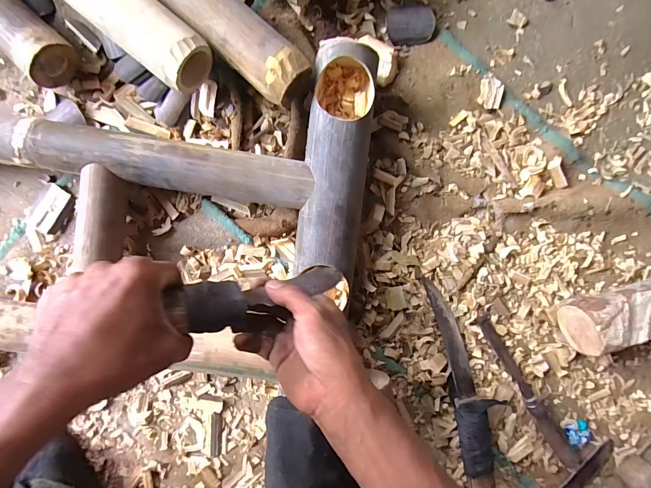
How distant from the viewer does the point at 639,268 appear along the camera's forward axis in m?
0.496

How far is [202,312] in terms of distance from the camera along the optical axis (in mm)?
301

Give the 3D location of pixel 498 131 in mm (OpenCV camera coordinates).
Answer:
(239, -155, 487)

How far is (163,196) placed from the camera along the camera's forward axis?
46.7 cm

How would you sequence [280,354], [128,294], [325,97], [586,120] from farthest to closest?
[586,120]
[325,97]
[280,354]
[128,294]

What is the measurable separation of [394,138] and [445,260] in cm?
18.3

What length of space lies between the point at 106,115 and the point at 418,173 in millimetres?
418

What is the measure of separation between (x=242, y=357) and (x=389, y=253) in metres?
0.230

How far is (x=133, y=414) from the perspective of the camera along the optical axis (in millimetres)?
481

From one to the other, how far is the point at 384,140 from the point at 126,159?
0.320m

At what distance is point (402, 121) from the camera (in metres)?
0.480

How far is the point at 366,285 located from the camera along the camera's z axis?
1.558 ft

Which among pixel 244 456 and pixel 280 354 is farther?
pixel 244 456

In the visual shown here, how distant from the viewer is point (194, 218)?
1.544ft

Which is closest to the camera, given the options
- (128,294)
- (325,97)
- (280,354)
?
(128,294)

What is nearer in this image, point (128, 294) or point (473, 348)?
point (128, 294)

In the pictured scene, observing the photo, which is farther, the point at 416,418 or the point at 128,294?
the point at 416,418

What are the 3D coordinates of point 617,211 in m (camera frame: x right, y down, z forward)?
(0.400, -0.044, 0.483)

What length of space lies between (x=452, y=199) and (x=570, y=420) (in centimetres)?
36.7

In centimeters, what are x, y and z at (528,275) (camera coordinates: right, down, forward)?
(28.9, 4.4, 50.2)

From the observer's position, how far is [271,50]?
39.2cm

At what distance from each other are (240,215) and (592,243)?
0.492m

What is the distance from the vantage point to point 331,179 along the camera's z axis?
40.8 centimetres
